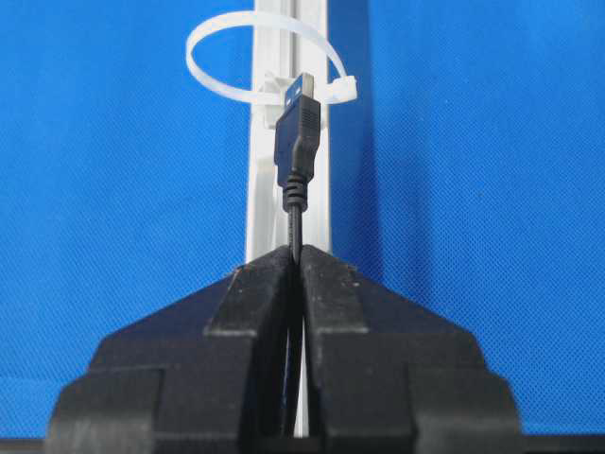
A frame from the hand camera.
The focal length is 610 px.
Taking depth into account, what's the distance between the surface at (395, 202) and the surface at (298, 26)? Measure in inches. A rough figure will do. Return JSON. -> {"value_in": 4}
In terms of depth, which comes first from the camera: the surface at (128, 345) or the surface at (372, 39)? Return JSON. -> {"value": "surface at (128, 345)"}
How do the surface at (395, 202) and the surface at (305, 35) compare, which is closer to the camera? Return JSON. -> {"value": "surface at (305, 35)"}
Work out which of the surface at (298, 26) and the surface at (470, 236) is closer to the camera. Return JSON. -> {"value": "surface at (298, 26)"}
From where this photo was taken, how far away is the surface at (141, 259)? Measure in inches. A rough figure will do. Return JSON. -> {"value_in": 9}
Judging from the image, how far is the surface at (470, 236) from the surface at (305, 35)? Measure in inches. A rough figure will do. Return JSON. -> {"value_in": 4}
